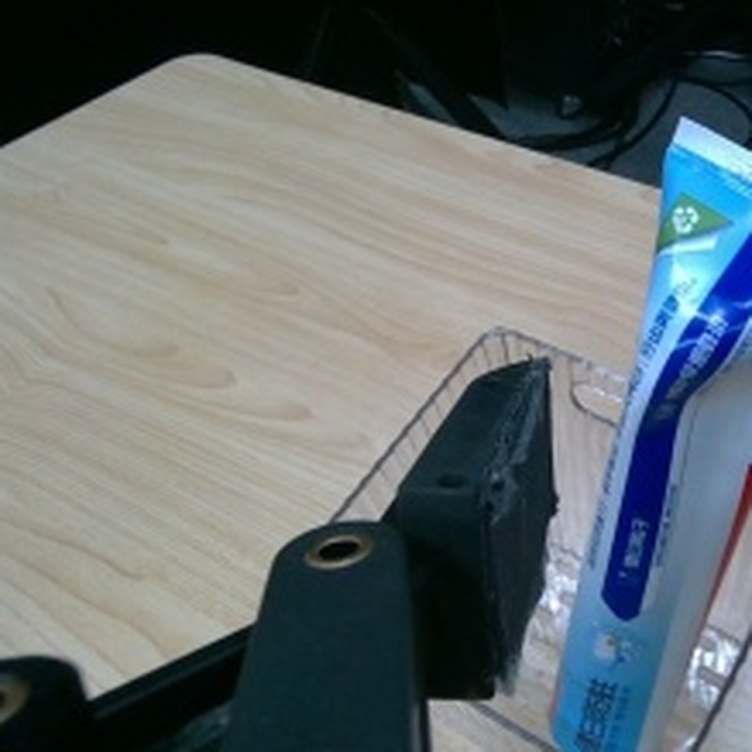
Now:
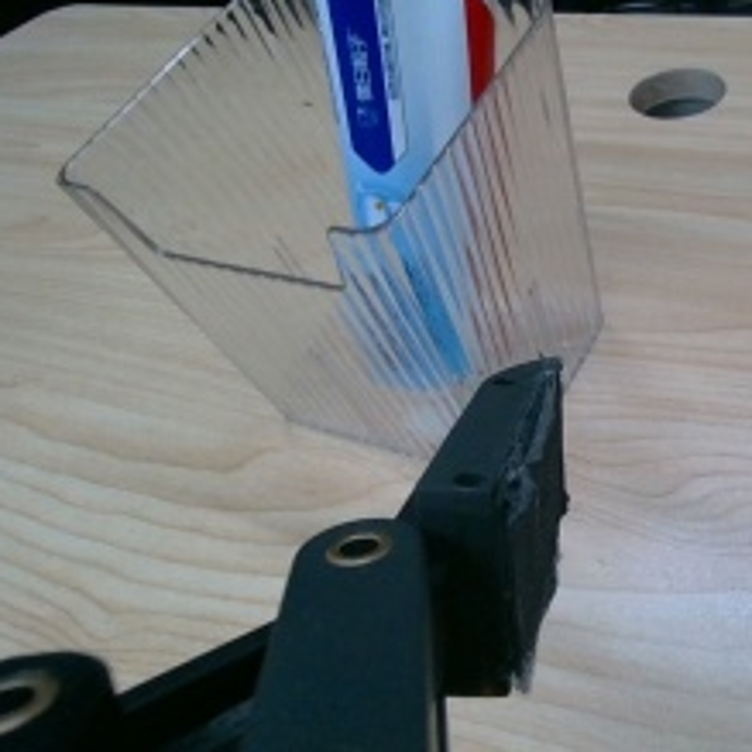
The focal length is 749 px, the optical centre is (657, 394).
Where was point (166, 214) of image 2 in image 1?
hidden
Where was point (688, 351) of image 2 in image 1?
out of view
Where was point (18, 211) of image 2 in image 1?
[145, 330]
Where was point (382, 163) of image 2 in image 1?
[628, 612]
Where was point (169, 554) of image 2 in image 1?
out of view
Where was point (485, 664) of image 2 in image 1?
on the gripper
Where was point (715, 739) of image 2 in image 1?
out of view
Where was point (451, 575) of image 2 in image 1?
on the gripper
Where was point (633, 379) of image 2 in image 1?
out of view
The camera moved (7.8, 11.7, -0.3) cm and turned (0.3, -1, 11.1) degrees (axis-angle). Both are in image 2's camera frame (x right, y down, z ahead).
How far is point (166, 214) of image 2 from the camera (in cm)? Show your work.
In image 1: hidden, so can't triangulate
Depth ~ 21.6 cm
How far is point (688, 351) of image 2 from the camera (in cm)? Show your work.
In image 1: out of view, so can't triangulate
Depth ~ 26.6 cm
